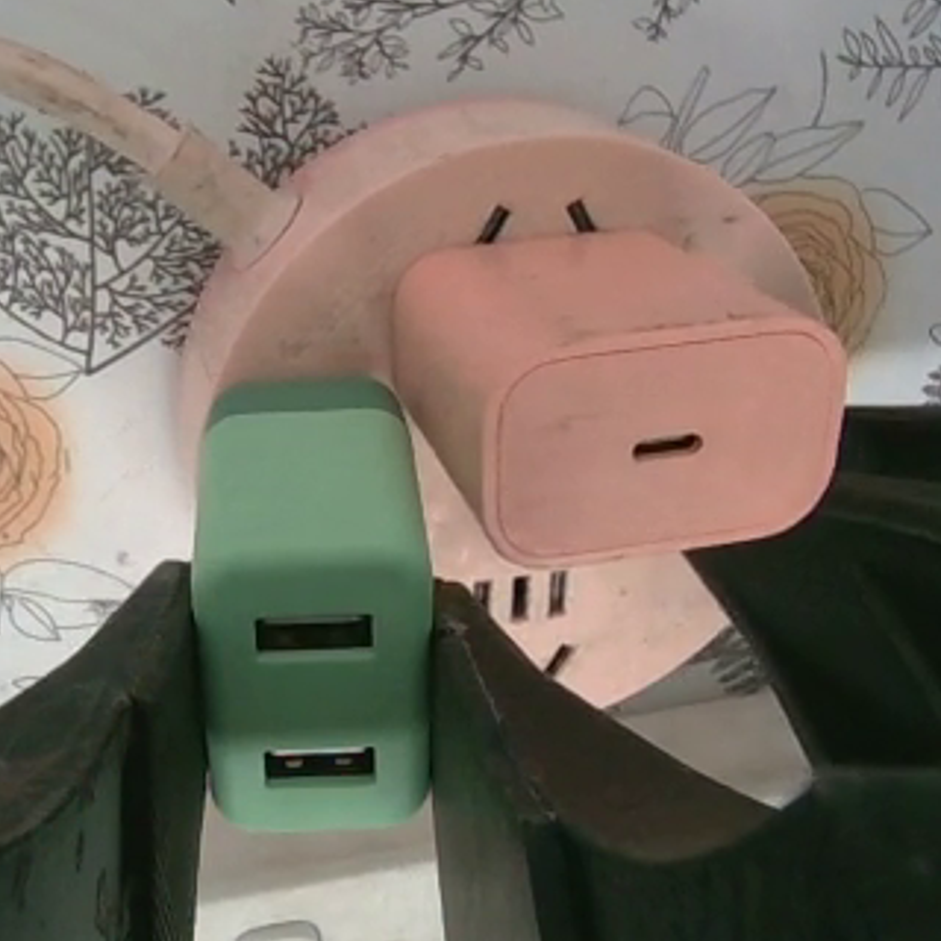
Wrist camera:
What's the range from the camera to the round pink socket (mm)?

152 millimetres

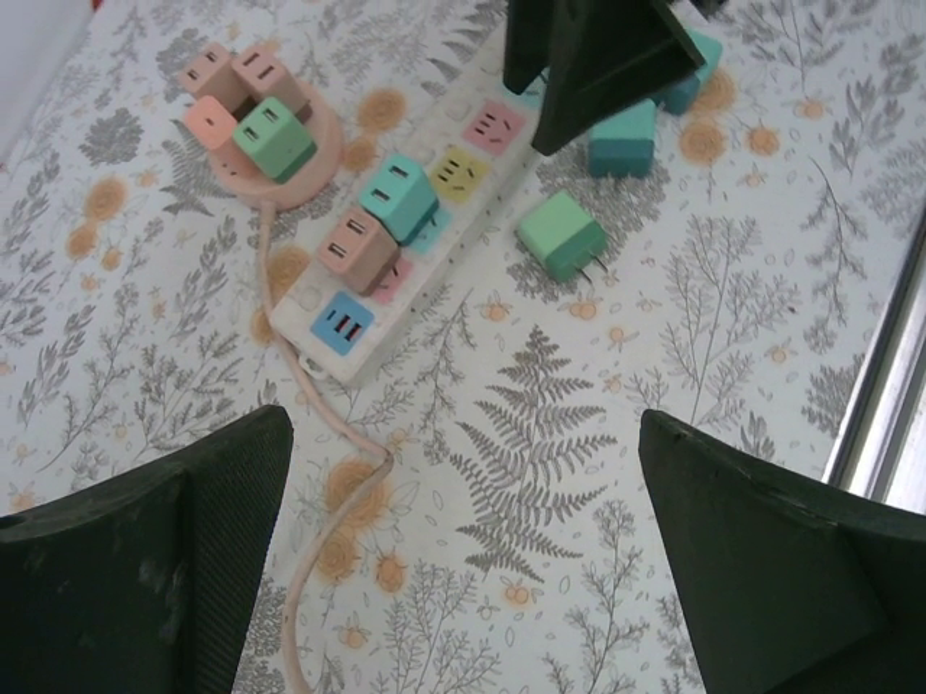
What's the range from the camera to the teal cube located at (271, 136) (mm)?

370 millimetres

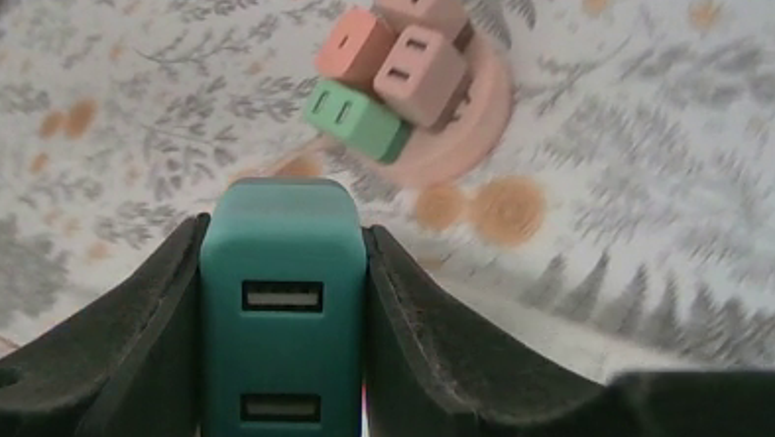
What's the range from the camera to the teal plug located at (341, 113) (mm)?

407 millimetres

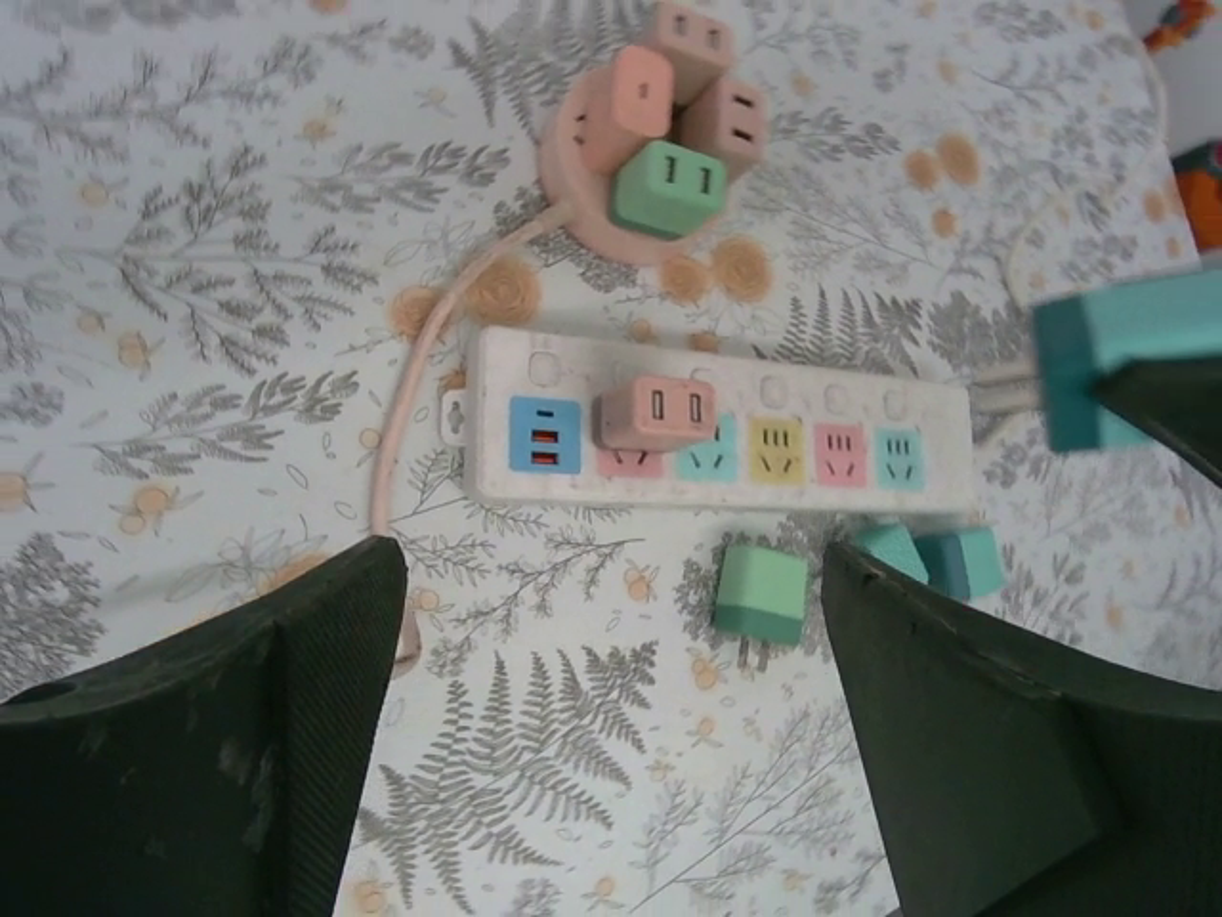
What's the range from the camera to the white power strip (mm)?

399 millimetres

